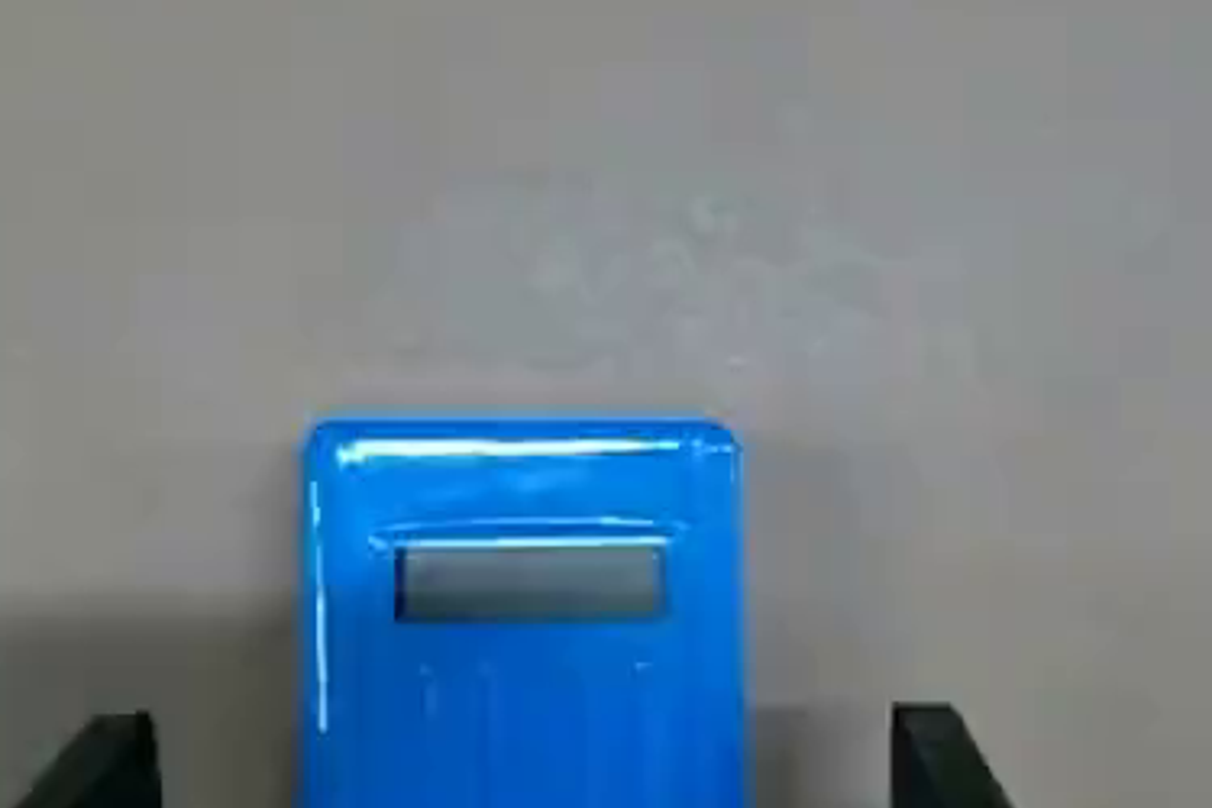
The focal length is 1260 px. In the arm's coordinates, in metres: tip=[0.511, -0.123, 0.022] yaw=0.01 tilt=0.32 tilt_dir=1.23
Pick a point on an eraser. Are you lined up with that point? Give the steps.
Eraser: pixel (521, 712)
Where the gripper would land: (536, 718)
Offset right in the image ≈ -0.003 m
Offset up in the image ≈ 0.003 m
Image right, in the arm's axes = (cos(yaw), sin(yaw)) = (cos(0.01), sin(0.01)) = (1.000, 0.010)
Image up, in the arm's axes = (-sin(yaw), cos(yaw)) = (-0.010, 1.000)
Move = offset right × image right + offset up × image up = -0.003 × (1.000, 0.010) + 0.003 × (-0.010, 1.000) = (-0.003, 0.003) m
Goal = tip + move = (0.511, -0.123) + (-0.003, 0.003) = (0.508, -0.120) m
Length of the move = √((-0.003)² + 0.003²) = 0.004 m
Lined up (within 0.02 m)? 0.004 < 0.02, so yes
